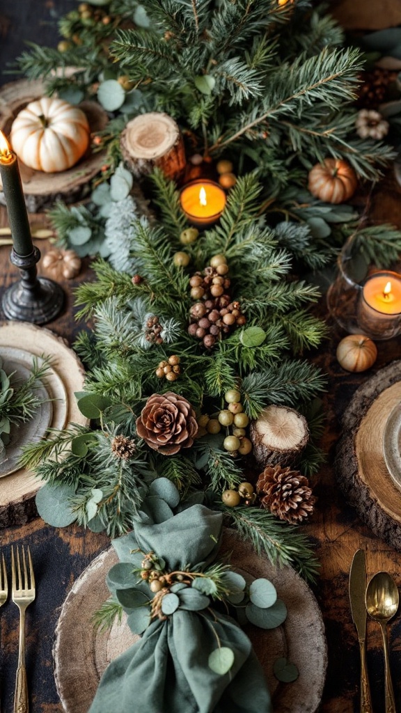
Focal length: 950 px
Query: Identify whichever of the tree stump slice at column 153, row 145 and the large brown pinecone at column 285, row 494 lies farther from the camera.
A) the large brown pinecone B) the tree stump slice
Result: B
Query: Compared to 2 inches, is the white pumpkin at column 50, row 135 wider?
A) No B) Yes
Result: B
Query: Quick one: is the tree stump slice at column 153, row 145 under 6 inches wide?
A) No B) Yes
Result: B
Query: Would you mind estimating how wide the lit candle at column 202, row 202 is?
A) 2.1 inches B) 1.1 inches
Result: A
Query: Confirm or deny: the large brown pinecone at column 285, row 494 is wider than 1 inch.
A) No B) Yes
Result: B
